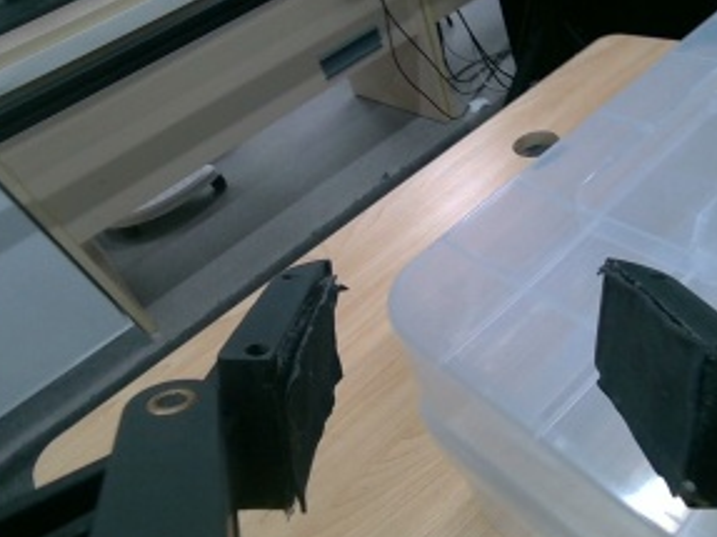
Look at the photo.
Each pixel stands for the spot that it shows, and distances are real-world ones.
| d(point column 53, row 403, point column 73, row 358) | 0.12 m |
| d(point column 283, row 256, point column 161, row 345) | 0.40 m |
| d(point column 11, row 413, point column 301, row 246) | 0.82 m |
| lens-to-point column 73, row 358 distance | 1.43 m |
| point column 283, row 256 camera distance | 1.59 m |
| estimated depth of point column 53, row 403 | 1.43 m |
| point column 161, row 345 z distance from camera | 1.48 m |
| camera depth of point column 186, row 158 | 1.42 m |
